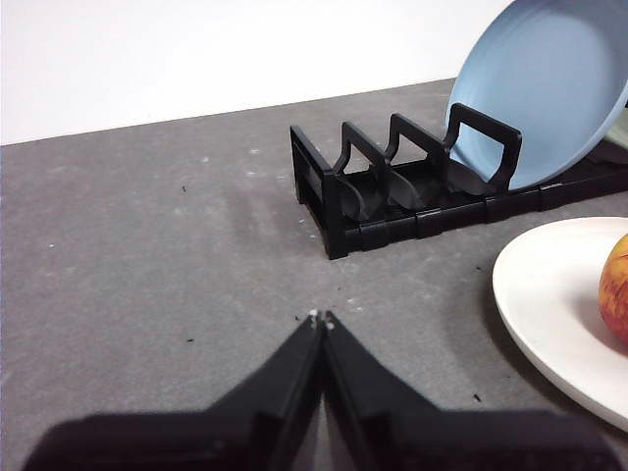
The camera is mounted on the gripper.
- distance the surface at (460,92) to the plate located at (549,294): 262 millimetres.
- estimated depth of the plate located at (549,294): 307 millimetres.
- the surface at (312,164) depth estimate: 362 millimetres.
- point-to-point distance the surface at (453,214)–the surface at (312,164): 131 millimetres.
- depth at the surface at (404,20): 760 millimetres.
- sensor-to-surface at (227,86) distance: 739 millimetres.
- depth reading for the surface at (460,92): 482 millimetres.
